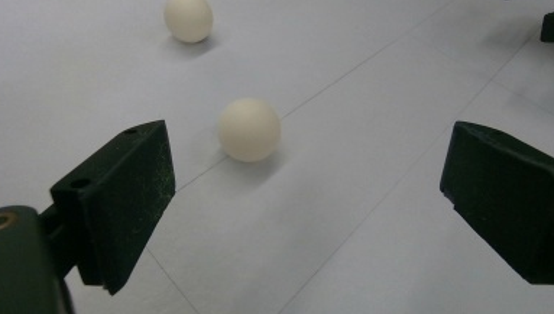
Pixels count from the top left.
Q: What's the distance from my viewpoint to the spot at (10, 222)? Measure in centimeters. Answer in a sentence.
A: Relative to the camera, the spot at (10, 222) sits at a depth of 6.1 centimeters.
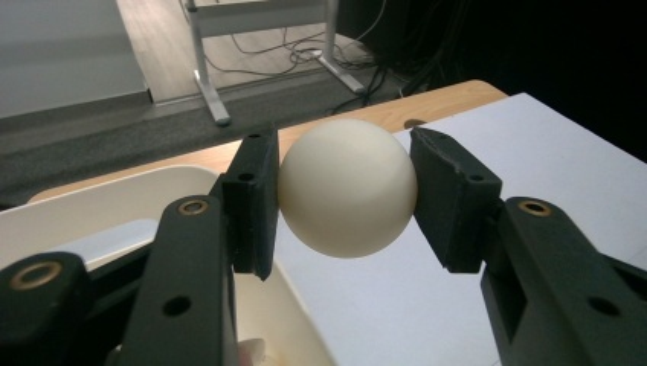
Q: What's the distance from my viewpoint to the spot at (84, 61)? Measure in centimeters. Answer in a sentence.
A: Relative to the camera, the spot at (84, 61) sits at a depth of 143.9 centimeters.
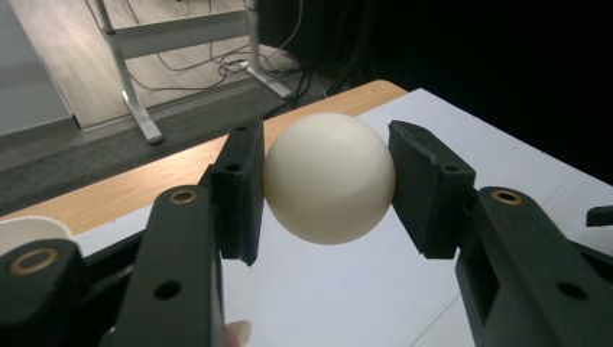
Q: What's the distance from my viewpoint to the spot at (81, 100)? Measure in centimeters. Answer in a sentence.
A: Relative to the camera, the spot at (81, 100) sits at a depth of 175.3 centimeters.
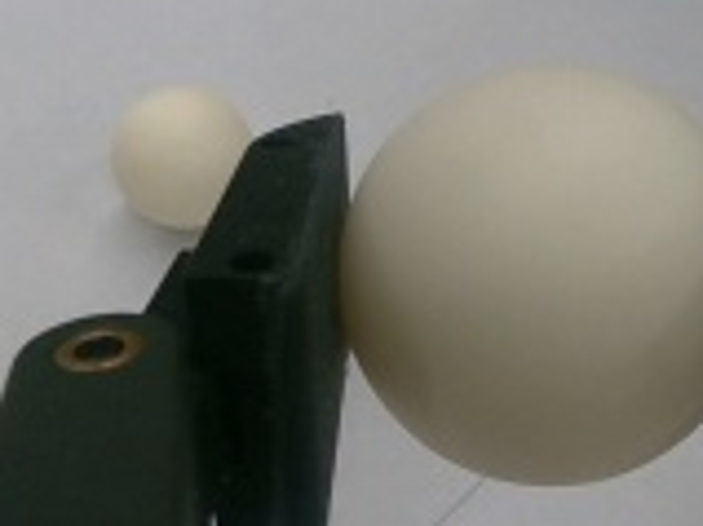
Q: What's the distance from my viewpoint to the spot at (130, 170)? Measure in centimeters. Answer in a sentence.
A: Relative to the camera, the spot at (130, 170) sits at a depth of 27.2 centimeters.
